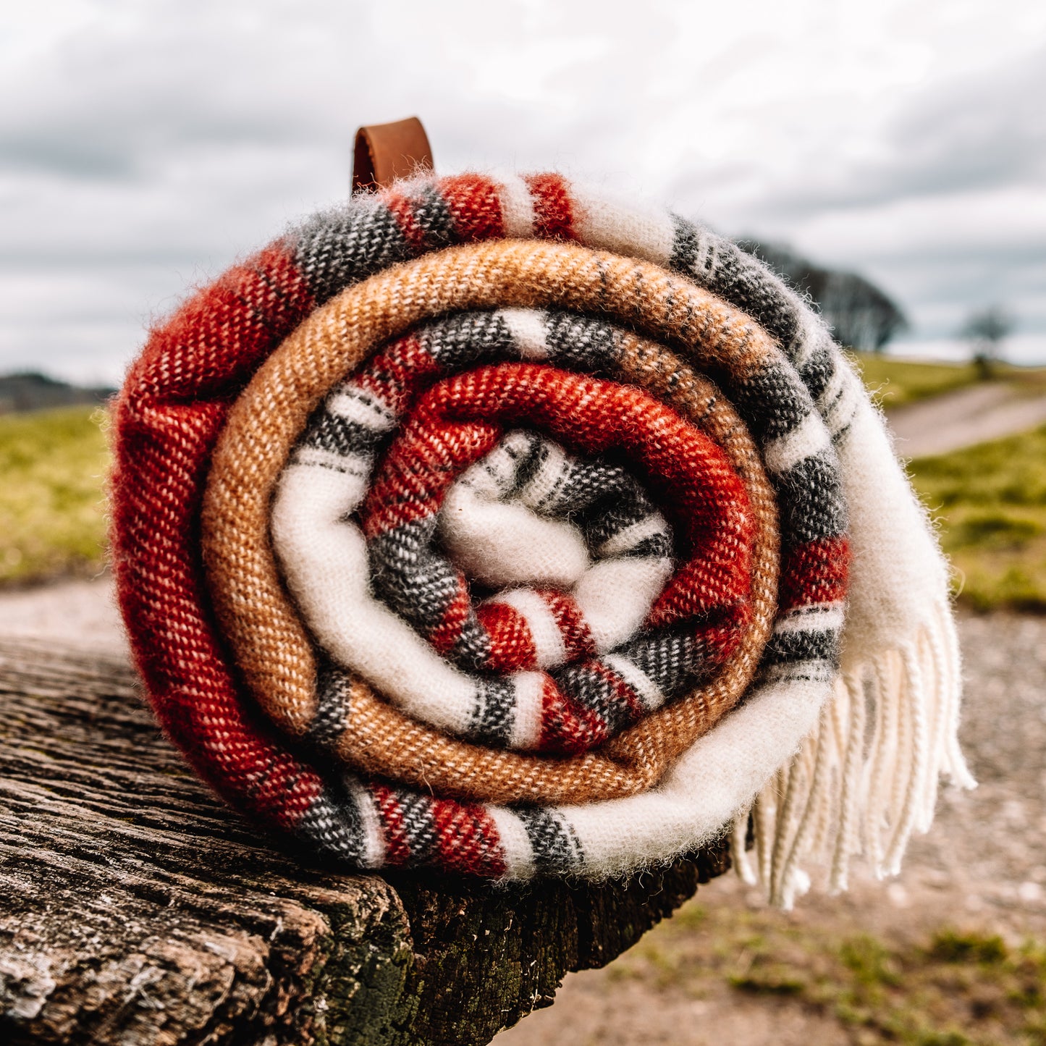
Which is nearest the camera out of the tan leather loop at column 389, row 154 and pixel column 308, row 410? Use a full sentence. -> Looking at the tan leather loop at column 389, row 154 and pixel column 308, row 410, the camera sits closer to pixel column 308, row 410.
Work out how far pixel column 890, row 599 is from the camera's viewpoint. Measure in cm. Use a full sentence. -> In this image, the depth of pixel column 890, row 599 is roughly 44.1 centimetres.
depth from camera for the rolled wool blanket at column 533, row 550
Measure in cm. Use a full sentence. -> The camera sees the rolled wool blanket at column 533, row 550 at a depth of 40.9 centimetres.
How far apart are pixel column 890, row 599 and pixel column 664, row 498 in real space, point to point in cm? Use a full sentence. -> Going straight from pixel column 890, row 599 to pixel column 664, row 498 covers 7.9 centimetres.
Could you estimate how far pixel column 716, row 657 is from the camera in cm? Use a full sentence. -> Measured from the camera, pixel column 716, row 657 is 40.6 centimetres away.
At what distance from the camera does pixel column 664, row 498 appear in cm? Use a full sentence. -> The picture puts pixel column 664, row 498 at a depth of 41.4 centimetres.
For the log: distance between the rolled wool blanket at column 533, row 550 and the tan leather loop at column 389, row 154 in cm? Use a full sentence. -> A string stretched from the rolled wool blanket at column 533, row 550 to the tan leather loop at column 389, row 154 would measure 14.1 centimetres.
